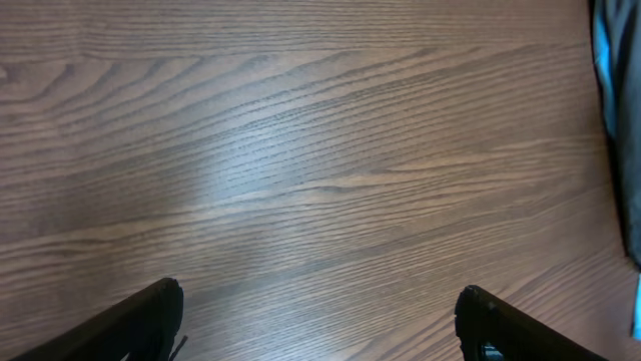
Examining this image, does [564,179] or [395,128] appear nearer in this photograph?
[395,128]

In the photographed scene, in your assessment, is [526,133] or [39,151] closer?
[39,151]

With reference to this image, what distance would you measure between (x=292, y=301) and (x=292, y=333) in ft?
0.096

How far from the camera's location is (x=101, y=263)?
24.3 centimetres

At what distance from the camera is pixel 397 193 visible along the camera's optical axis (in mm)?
334

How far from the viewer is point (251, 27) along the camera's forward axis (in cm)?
28.5

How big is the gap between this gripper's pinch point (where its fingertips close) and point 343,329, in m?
0.242

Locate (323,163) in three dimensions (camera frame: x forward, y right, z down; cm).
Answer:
(30.7, 0.1, -1.6)

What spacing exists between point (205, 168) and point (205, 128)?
0.110ft

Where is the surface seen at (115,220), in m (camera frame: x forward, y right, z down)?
(0.247, -0.157, 0.030)

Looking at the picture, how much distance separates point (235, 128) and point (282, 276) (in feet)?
0.446

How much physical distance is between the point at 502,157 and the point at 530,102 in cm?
8.6

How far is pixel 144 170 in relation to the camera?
0.254 m

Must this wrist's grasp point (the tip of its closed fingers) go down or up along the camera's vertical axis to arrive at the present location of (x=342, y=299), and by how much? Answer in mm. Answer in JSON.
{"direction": "down", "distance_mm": 79}

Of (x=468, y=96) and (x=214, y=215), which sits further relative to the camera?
(x=468, y=96)

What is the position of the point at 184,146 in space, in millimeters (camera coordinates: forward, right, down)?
(265, -112, -28)

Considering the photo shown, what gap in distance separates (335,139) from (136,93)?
6.71 inches

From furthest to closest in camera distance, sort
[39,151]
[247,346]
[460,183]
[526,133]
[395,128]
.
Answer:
[526,133] → [460,183] → [395,128] → [247,346] → [39,151]

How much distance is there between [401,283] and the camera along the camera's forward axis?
33.4 cm

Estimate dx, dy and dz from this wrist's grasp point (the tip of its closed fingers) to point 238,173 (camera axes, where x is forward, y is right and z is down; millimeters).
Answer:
(184, -70, -40)

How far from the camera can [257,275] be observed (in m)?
0.284

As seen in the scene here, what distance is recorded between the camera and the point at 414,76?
344mm

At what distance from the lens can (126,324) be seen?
6.9 cm

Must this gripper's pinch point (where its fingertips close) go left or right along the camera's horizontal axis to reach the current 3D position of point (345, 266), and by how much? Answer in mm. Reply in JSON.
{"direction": "right", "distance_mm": 23}

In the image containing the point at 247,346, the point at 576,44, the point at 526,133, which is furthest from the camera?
the point at 576,44

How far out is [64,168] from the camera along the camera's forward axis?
0.774 feet

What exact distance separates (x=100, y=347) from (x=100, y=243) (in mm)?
220
